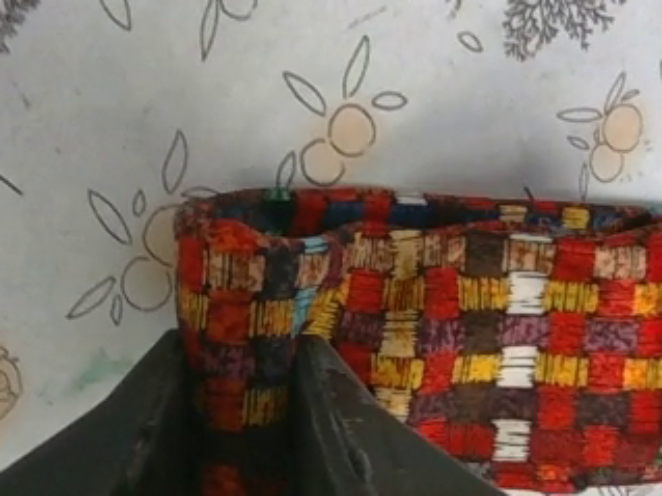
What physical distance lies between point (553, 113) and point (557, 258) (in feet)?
0.129

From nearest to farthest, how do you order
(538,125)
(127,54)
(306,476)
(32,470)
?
(32,470)
(306,476)
(127,54)
(538,125)

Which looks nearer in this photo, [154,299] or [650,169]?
[154,299]

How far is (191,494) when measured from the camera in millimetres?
131

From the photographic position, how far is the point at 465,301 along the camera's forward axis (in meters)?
0.152

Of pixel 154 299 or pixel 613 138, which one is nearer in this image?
pixel 154 299

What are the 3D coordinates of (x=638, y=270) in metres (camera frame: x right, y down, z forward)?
(0.051, 0.004, 0.155)

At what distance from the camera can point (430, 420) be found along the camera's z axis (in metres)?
0.156

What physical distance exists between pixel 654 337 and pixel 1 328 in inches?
4.35

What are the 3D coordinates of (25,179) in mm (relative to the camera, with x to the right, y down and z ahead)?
(-49, -11, 141)

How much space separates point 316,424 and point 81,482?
0.031 metres

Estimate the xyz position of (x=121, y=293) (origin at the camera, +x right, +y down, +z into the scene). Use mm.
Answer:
(-36, 8, 152)

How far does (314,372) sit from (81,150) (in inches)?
2.15

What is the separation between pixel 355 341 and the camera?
0.149 m

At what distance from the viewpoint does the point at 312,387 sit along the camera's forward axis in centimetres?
11.8

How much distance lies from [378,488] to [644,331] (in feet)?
0.292

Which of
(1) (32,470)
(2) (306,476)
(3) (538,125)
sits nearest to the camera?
(1) (32,470)

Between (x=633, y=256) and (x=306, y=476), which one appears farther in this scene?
(x=633, y=256)

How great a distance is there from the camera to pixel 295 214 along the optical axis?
0.156m

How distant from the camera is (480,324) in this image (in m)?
0.153

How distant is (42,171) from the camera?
0.467 ft

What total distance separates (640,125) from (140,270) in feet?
0.351

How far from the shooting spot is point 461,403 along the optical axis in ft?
0.512
